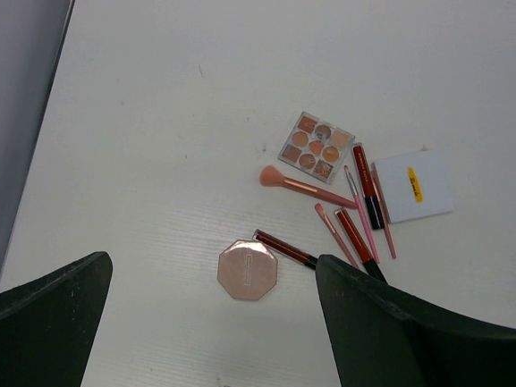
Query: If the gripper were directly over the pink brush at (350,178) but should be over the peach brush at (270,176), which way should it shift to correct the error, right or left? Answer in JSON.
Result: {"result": "left"}
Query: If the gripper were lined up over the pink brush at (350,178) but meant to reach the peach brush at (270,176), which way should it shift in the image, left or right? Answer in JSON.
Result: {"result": "left"}
